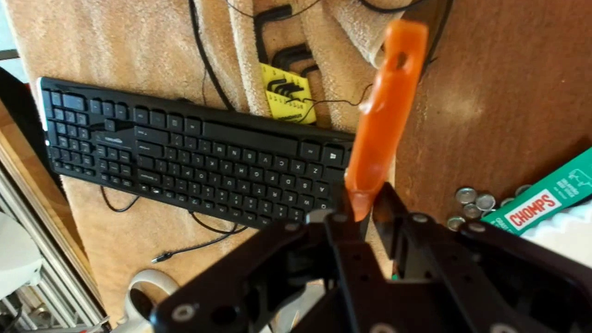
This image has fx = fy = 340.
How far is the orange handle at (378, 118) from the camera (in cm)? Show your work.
Actual size ~ 1.7 cm
Edge pixels: (360, 113), (404, 127)
Apparent size = sqrt((404 - 360)**2 + (127 - 113)**2) = 46 px
Distance = focal length * actual size / apparent size = 340 * 1.7 / 46 = 12.6 cm
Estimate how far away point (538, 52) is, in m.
0.299
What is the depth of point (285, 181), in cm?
36.7
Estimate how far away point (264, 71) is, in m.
0.351
